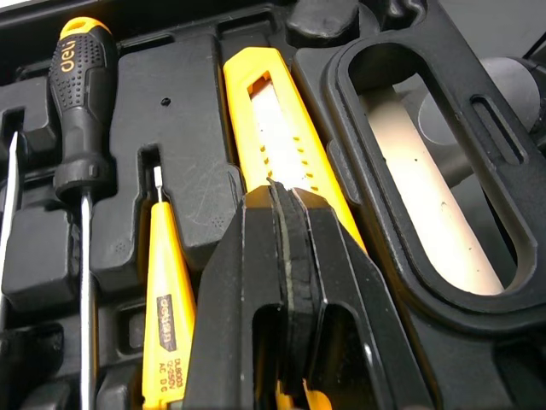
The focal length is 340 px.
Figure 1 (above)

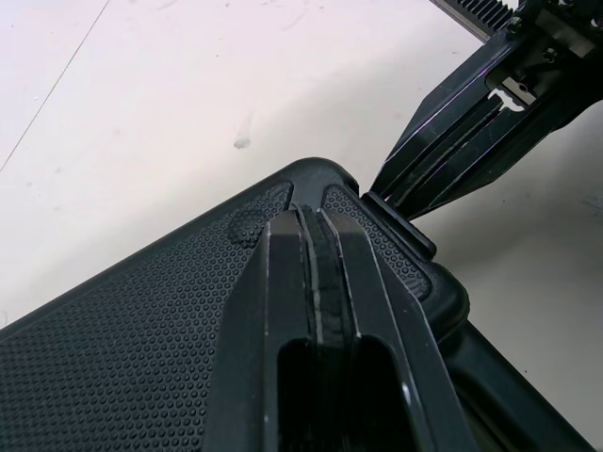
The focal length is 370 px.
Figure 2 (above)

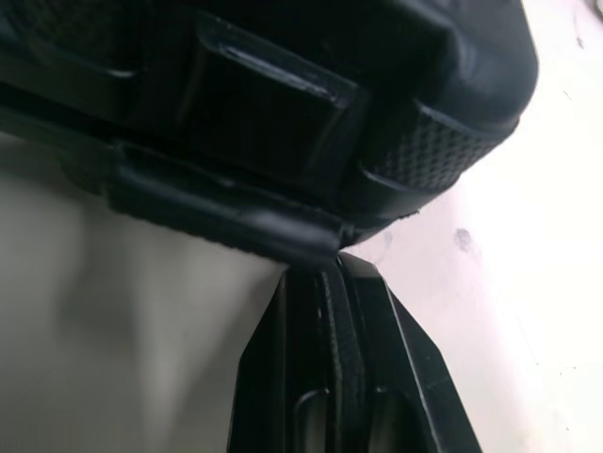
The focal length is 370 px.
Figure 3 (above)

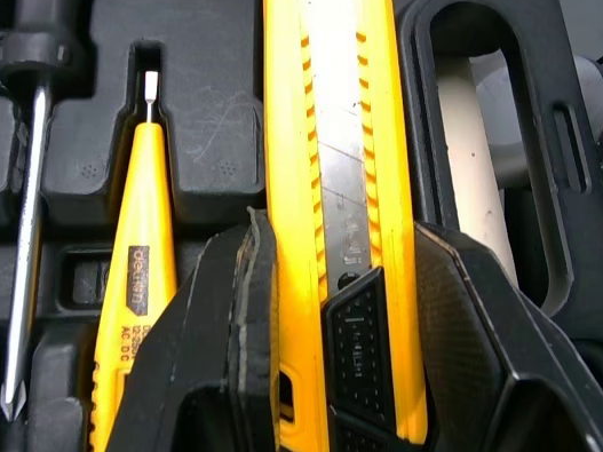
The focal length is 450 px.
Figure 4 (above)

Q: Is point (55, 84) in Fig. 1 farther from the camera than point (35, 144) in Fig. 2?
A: No
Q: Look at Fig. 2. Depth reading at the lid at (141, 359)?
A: 9.5 centimeters
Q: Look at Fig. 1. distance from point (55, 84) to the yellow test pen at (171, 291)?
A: 9.2 centimeters
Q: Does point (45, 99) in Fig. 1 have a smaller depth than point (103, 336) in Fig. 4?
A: No
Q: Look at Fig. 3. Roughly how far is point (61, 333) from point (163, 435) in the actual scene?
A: 2.8 centimeters
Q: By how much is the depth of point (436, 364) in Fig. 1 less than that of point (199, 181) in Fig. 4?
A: 2.3 centimeters
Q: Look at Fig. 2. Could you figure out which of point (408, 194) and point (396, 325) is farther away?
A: Point (408, 194)
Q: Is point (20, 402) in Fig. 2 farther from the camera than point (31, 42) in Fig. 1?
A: No
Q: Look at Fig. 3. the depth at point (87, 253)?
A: 7.7 centimeters
